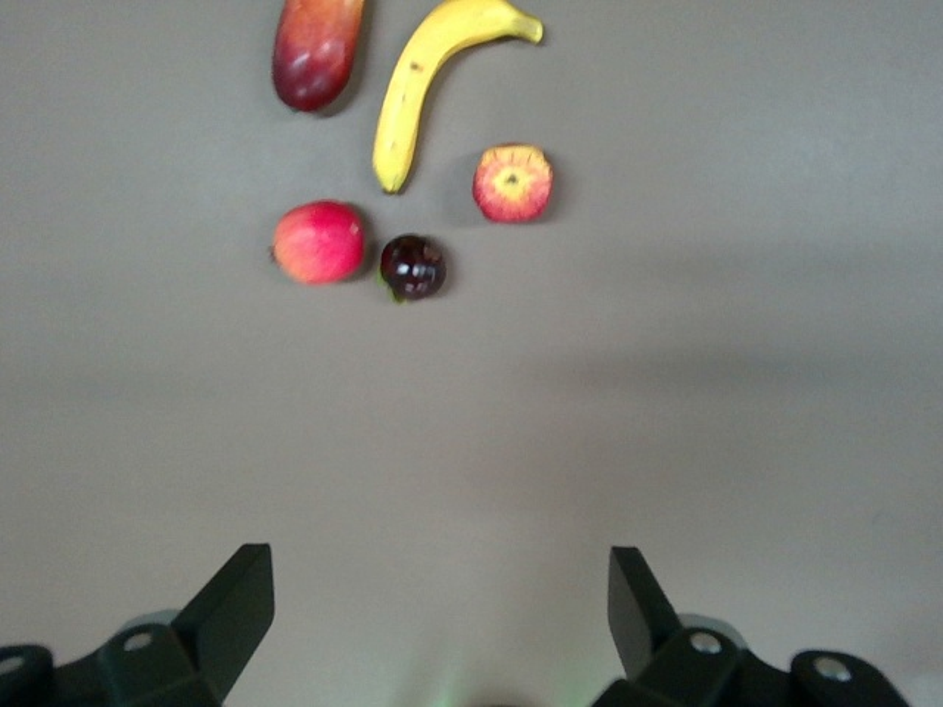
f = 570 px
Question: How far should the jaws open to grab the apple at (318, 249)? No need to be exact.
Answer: 8 cm

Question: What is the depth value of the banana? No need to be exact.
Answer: 47 cm

